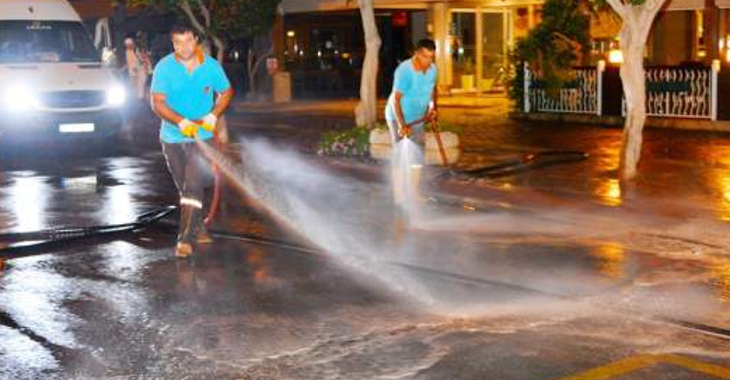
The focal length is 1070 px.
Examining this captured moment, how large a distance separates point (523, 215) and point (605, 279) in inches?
119

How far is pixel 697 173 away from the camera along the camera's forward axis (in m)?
13.7

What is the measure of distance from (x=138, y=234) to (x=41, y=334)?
3473 mm

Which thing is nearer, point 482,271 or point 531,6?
point 482,271

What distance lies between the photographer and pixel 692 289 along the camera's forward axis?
296 inches

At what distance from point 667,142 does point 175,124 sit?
432 inches

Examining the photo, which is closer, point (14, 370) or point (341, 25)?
point (14, 370)

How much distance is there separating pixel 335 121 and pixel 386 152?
831 cm

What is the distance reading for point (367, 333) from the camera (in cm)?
652

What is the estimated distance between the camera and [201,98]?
8796 mm

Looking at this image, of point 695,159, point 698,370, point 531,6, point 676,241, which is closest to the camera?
point 698,370

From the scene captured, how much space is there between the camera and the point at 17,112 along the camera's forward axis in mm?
16838

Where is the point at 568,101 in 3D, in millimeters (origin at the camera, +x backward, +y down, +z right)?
(-22039, -1813, 4173)

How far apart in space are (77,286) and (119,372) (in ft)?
7.51

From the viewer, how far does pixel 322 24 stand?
34912mm

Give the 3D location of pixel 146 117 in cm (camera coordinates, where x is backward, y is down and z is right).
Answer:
(-2575, -175, -525)

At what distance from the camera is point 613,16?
23.4 metres

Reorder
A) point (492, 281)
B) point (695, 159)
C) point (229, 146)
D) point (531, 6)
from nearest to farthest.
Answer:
point (492, 281)
point (695, 159)
point (229, 146)
point (531, 6)

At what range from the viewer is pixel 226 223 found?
35.0ft

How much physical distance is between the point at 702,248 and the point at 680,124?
11.3m

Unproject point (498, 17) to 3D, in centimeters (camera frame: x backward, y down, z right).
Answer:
(-3118, -501, 387)

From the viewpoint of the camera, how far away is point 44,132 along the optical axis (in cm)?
1710

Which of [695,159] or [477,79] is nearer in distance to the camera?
[695,159]
